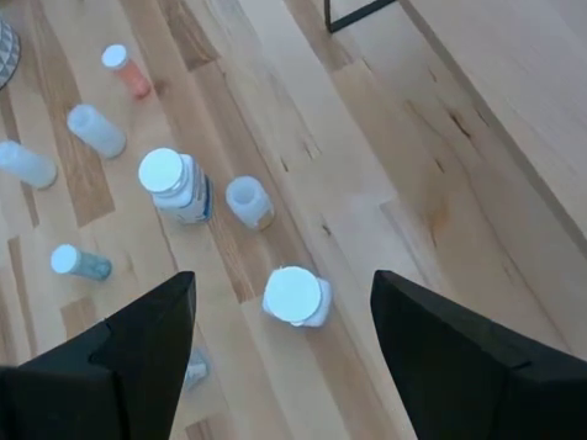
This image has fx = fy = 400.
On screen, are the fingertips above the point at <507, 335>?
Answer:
Yes.
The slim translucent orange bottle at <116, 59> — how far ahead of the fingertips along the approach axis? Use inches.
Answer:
Still 13.5 in.
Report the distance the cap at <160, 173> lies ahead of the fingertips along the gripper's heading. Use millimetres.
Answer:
About 228 mm.
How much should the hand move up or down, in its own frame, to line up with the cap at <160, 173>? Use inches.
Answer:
It's 0.9 in down.
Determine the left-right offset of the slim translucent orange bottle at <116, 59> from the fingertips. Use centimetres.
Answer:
It's 14.9 cm left.
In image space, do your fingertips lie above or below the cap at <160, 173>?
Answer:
The fingertips appear below the cap at <160, 173> in the image.
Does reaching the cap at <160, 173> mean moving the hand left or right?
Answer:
left
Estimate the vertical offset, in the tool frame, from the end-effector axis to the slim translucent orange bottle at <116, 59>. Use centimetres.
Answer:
Go 6.8 cm up.
